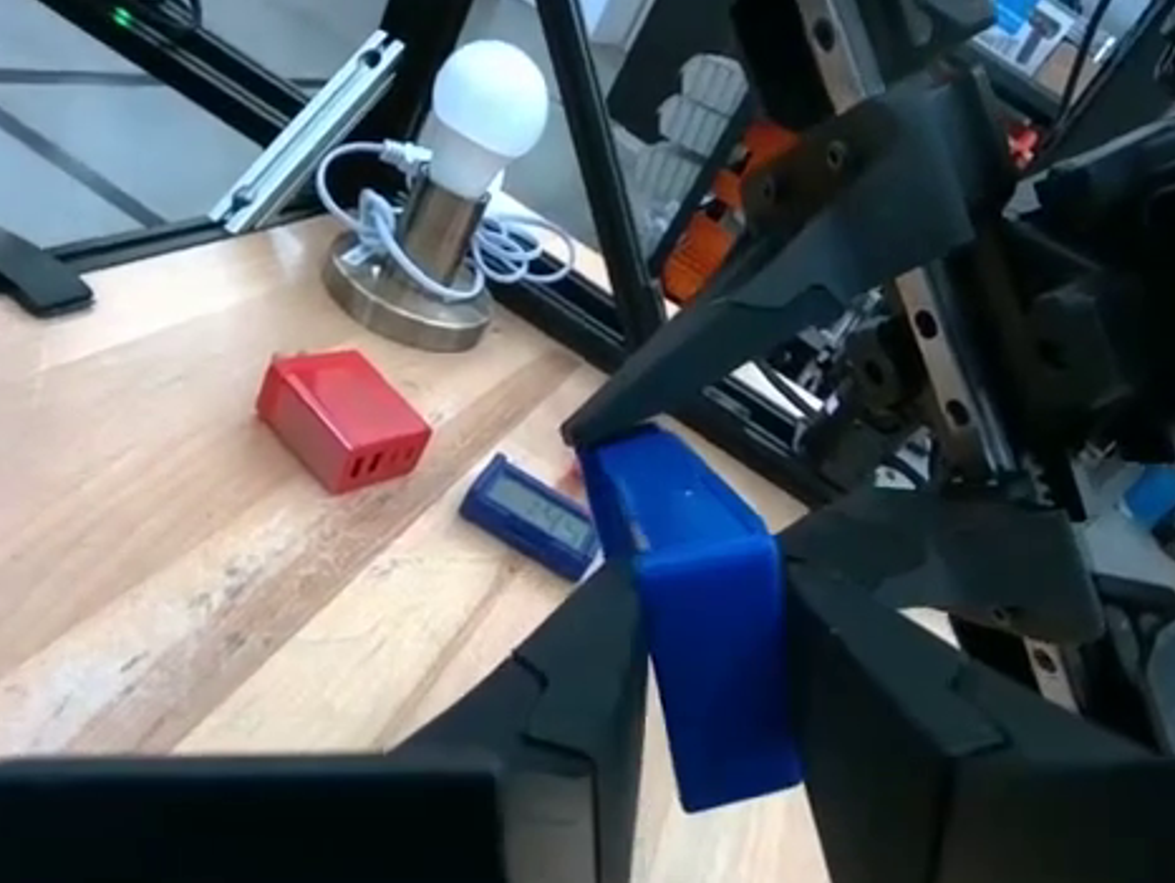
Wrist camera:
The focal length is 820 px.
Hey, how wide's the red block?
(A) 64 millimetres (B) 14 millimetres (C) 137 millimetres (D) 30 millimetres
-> A
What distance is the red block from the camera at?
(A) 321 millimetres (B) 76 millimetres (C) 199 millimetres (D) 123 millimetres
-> A
